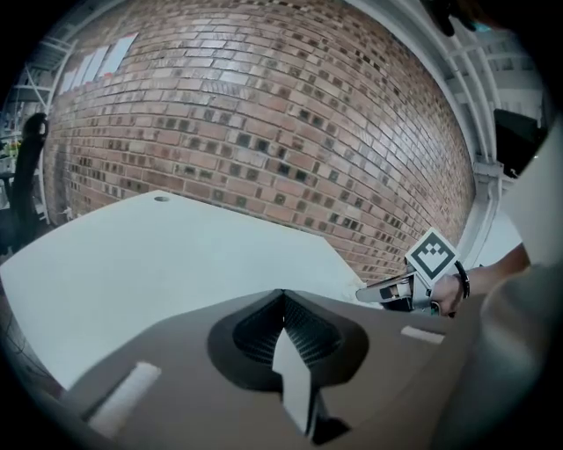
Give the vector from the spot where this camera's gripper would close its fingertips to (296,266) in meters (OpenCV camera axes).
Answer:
(0.032, 0.059, 0.227)

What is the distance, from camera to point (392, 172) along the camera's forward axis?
0.585m

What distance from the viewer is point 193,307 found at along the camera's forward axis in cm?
14.8

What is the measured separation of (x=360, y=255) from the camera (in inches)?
29.73

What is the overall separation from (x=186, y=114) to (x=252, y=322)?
68.8cm

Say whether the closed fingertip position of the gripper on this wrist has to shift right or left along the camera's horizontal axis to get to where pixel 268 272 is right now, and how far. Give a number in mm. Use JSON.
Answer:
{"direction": "left", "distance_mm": 35}

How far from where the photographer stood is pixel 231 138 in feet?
1.456

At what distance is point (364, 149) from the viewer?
1.720 feet

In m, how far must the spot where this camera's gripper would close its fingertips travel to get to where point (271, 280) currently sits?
0.165

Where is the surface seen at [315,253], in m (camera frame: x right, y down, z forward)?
(0.120, 0.103, 0.448)

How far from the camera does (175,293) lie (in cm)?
15.2

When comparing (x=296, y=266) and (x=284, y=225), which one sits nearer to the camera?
(x=296, y=266)

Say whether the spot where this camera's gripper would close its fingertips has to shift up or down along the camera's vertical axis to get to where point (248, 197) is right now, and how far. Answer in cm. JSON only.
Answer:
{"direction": "up", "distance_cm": 16.6}

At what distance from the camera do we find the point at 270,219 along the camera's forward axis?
587 millimetres

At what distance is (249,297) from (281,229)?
1.498ft

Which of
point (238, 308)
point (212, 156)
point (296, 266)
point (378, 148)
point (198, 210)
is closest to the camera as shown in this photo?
point (238, 308)

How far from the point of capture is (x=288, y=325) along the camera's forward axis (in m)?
0.095

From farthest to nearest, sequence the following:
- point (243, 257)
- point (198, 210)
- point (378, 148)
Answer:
point (378, 148)
point (198, 210)
point (243, 257)

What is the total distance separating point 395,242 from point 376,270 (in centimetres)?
25.5

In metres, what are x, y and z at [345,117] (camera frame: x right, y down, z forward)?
(0.287, -0.478, 0.460)

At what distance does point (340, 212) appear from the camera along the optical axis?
62.5 centimetres

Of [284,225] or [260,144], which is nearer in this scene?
[260,144]

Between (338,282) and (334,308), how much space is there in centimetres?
30.7

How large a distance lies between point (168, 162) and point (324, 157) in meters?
0.666

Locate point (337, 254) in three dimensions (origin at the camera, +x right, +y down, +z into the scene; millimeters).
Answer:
(228, 123, 504)

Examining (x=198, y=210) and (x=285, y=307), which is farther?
(x=198, y=210)

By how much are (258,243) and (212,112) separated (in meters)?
0.536
